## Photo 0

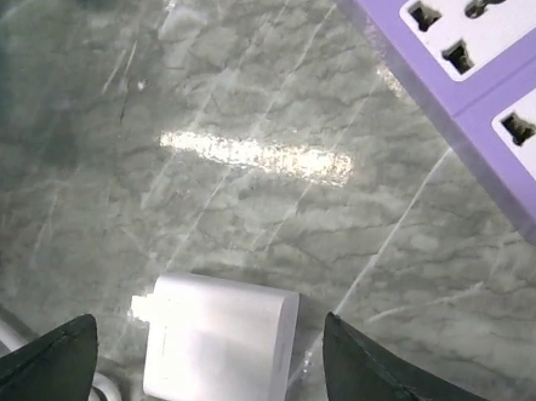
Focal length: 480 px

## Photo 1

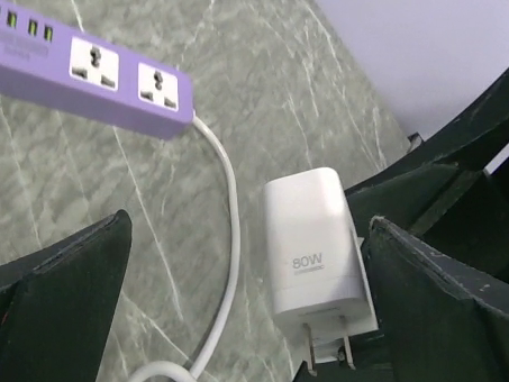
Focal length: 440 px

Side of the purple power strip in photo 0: right.
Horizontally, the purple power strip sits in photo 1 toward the left.
